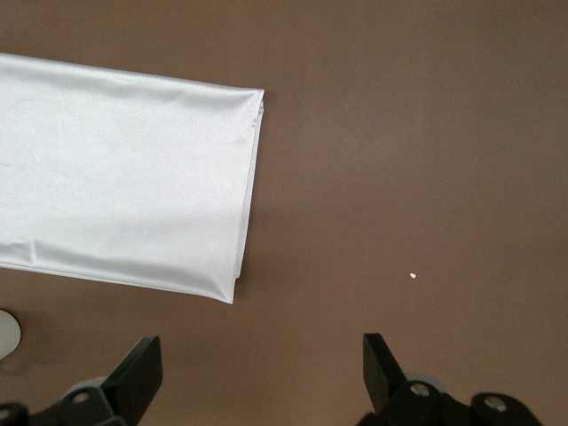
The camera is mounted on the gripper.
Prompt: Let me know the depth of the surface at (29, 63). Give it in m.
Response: around 0.549 metres

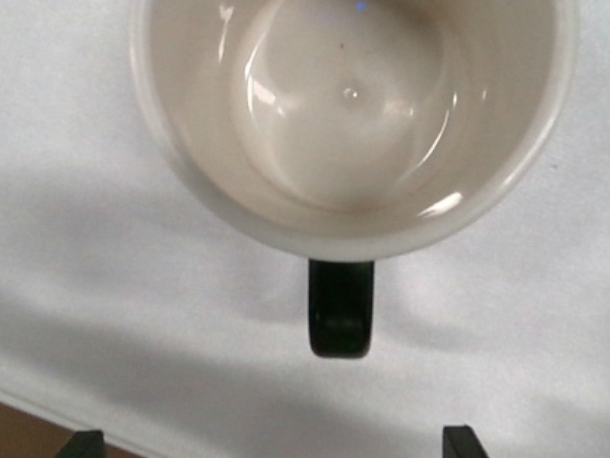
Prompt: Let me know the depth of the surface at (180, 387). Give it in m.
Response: around 0.211 metres

